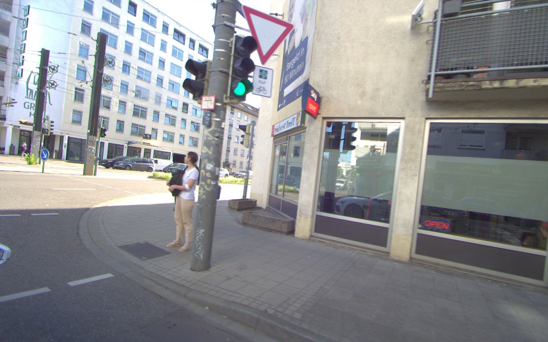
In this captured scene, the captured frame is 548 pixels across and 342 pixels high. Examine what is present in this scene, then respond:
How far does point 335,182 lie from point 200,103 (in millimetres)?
3257

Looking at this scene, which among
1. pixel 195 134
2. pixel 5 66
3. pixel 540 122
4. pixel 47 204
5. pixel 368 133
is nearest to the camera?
pixel 540 122

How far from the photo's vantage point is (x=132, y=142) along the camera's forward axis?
43.6 meters

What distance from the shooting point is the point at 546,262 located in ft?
14.2

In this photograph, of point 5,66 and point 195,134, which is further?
point 195,134

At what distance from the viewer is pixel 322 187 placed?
20.4 feet

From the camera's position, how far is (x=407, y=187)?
208 inches

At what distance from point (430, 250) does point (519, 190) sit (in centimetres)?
165

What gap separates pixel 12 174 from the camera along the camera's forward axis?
13.1m

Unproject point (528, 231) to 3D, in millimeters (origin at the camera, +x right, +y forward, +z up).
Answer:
(4602, 5125, -934)

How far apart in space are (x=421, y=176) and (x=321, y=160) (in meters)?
1.98

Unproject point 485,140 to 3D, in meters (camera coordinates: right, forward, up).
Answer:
(16.68, 22.29, 2.95)

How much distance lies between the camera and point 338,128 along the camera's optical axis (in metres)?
7.07

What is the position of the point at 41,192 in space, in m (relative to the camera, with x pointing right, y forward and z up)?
(-7.72, 9.31, -0.44)

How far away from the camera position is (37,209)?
6864mm

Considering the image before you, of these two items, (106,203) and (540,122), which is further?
(106,203)

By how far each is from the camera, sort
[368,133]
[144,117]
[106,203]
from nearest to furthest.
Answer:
[368,133]
[106,203]
[144,117]

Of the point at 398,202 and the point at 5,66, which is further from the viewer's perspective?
the point at 5,66

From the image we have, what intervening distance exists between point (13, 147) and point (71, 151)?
5.97 metres

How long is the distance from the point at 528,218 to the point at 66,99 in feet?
146

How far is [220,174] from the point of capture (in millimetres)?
4038

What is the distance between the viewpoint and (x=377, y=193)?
18.6 feet

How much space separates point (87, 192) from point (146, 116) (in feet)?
126
